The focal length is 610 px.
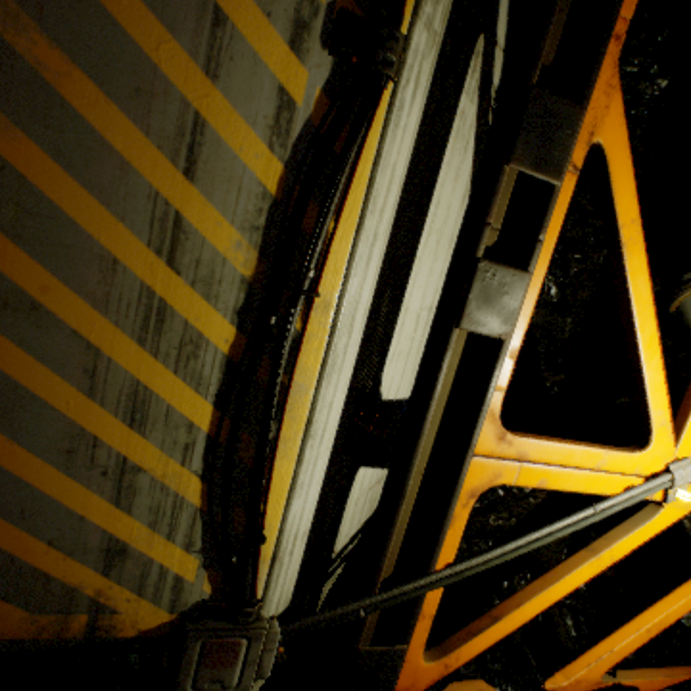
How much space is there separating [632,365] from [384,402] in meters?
2.02

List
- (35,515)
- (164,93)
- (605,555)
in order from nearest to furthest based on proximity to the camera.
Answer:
(164,93) → (35,515) → (605,555)

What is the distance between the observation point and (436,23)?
149 inches

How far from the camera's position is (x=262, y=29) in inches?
128

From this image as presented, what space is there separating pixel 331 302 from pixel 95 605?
2.35m

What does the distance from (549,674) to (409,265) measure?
415cm

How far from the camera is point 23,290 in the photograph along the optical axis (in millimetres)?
3129

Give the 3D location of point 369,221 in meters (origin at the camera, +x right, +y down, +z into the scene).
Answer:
(0.15, -0.71, 3.74)

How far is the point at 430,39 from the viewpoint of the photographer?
12.4 feet

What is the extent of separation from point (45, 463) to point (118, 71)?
2.04 m

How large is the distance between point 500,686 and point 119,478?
3930mm

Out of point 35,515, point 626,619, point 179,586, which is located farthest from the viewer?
point 626,619

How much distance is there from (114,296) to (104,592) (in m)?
1.81

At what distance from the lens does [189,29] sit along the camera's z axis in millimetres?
3145

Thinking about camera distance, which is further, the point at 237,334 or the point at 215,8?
the point at 237,334

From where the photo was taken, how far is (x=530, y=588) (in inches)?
203

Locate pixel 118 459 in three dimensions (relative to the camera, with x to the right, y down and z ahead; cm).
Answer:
(-130, 67, 348)

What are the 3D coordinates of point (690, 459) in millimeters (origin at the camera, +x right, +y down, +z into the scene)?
(2989, 1012, 5207)

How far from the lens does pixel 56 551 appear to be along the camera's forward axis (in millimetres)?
3474

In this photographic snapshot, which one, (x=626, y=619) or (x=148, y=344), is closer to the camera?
(x=148, y=344)

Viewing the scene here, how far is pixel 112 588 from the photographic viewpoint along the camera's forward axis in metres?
3.65

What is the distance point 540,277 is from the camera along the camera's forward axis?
4.26 m

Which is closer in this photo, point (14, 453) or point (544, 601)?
point (14, 453)
